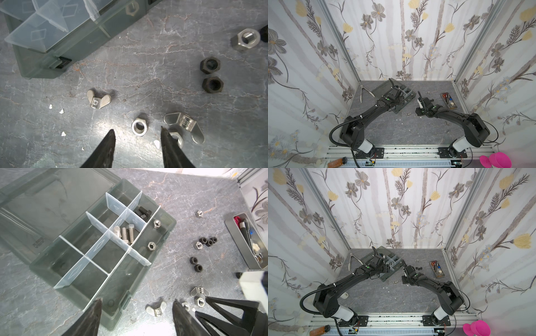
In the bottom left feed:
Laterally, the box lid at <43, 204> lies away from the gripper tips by 24.5 cm left.
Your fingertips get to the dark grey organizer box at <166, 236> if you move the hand 8.3 cm right, 0.7 cm up and 18.0 cm forward.
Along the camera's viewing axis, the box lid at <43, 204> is 24.8 cm out.
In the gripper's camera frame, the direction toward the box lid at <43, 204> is up.
